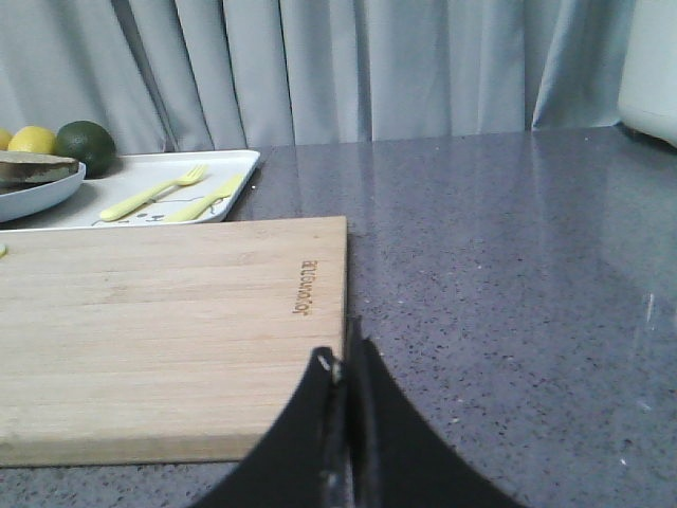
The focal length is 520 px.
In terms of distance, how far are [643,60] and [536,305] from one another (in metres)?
0.434

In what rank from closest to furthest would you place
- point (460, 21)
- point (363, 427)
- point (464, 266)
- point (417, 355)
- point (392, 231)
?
point (363, 427) → point (417, 355) → point (464, 266) → point (392, 231) → point (460, 21)

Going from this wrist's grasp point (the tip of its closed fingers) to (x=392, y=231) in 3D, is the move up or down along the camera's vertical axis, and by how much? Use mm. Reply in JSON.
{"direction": "up", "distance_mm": 41}

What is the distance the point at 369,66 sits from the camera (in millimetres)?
728

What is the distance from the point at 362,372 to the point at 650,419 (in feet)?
0.621

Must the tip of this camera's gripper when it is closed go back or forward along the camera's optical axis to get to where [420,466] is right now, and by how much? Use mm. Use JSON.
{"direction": "back", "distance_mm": 48}

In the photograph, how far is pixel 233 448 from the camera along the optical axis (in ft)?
0.704

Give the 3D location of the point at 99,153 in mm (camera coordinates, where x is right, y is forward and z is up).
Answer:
(-284, 634, 106)

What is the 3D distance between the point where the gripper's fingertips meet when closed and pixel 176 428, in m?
0.129

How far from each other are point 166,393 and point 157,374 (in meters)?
0.017

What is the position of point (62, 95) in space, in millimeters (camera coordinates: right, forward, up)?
(-389, 751, 208)

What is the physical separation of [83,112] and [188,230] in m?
0.456

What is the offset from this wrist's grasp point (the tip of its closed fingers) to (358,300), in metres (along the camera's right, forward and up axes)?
(0.012, 0.218, -0.006)

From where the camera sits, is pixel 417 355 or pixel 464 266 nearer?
pixel 417 355

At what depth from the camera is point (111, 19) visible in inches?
27.08

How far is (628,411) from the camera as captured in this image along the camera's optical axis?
230 mm

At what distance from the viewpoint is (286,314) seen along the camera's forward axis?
29.0cm

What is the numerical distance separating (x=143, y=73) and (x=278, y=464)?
756mm

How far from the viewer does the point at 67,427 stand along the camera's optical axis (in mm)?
221

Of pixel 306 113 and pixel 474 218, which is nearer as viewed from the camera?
pixel 474 218

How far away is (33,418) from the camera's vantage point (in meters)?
0.228

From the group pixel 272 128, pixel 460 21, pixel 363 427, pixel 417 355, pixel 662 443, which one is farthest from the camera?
pixel 272 128

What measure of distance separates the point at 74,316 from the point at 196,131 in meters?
0.506

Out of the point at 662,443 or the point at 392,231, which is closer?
the point at 662,443

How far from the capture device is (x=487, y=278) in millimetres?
351

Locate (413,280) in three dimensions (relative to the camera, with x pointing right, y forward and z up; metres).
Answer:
(0.053, 0.354, -0.027)

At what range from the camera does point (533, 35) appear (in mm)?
707
